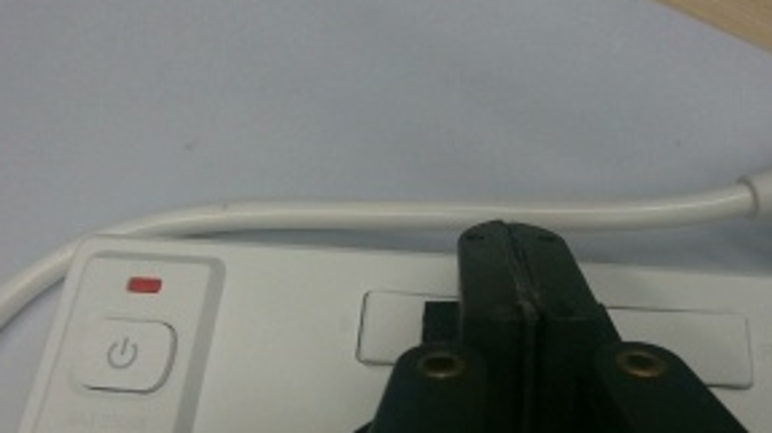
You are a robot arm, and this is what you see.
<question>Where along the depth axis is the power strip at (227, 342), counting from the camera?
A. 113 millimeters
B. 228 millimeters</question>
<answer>A.</answer>
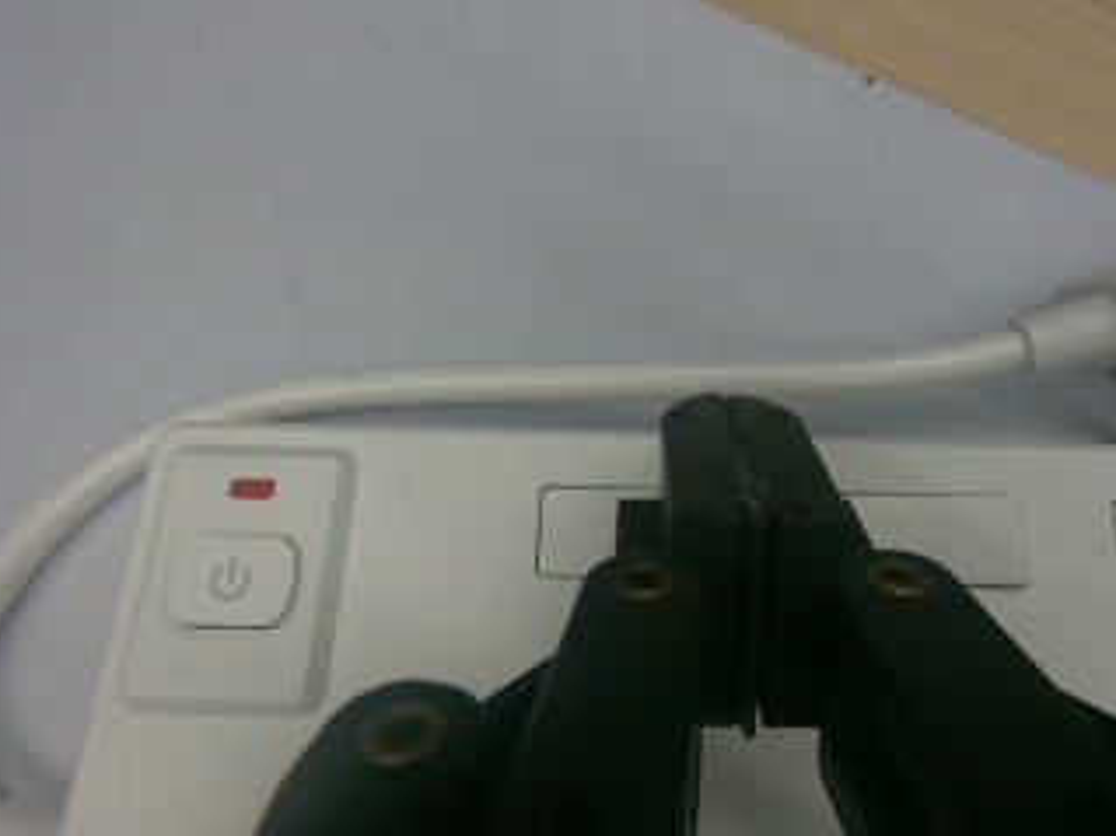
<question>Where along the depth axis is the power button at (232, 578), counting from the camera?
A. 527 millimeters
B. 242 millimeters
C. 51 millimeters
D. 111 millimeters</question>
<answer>D.</answer>
